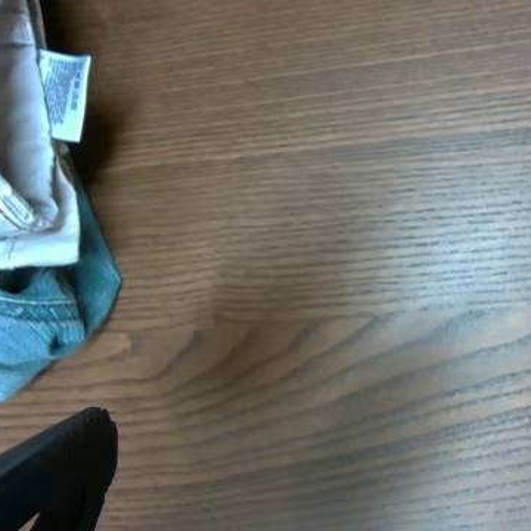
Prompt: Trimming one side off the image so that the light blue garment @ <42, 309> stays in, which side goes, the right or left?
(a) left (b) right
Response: b

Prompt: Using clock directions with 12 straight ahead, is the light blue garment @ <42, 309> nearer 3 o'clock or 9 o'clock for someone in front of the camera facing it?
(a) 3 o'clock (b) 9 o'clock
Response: a

